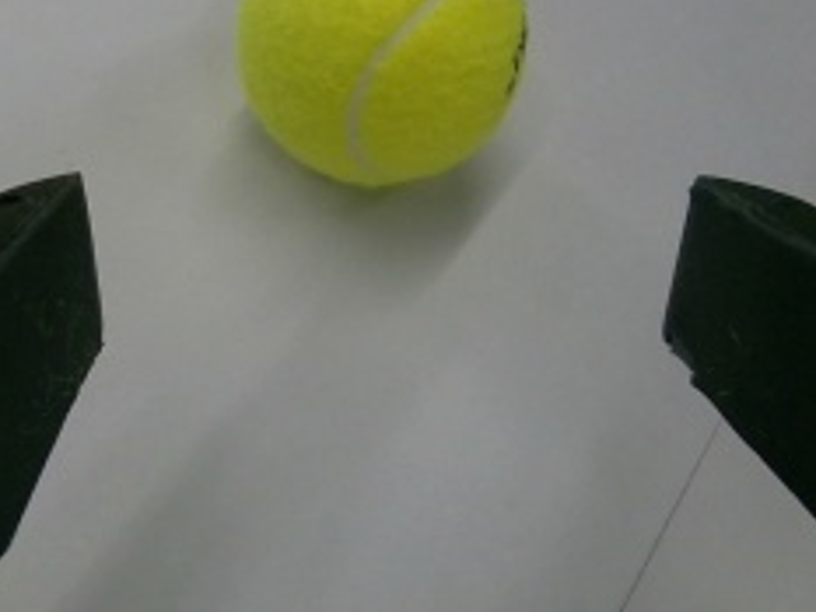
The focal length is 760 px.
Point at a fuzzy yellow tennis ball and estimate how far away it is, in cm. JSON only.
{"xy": [383, 12], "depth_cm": 14.6}
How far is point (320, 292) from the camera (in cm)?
17.7
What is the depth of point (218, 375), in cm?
16.2
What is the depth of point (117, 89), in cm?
19.7
